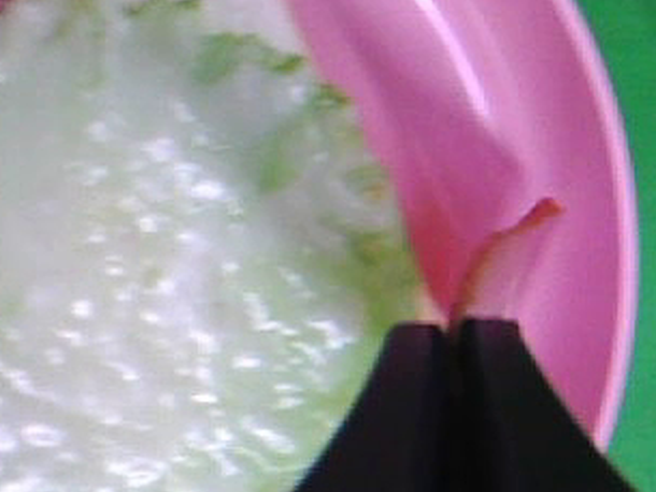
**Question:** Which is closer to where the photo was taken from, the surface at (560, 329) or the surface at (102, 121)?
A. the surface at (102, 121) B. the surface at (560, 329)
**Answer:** A.

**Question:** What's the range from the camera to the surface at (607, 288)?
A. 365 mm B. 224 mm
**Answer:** B.

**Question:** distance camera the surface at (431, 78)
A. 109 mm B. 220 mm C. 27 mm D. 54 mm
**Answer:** B.

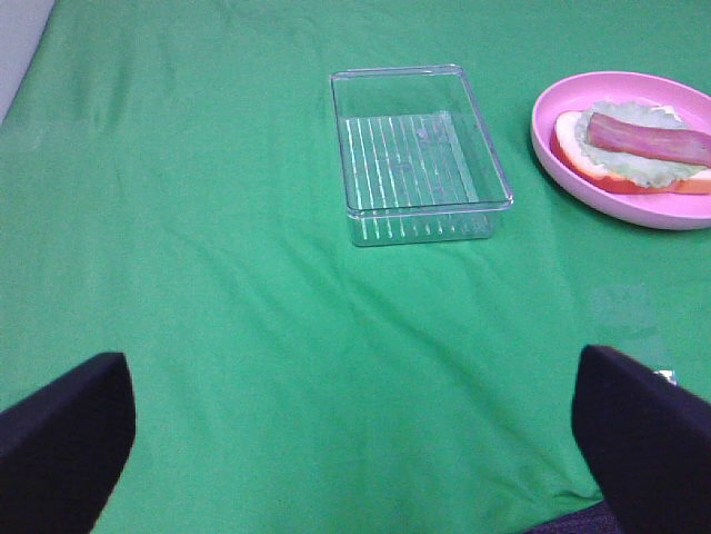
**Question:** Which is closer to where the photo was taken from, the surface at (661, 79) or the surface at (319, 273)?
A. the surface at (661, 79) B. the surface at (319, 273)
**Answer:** B.

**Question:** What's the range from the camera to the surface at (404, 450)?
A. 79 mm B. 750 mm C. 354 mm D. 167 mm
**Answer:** C.

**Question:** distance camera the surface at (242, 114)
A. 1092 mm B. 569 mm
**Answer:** B.

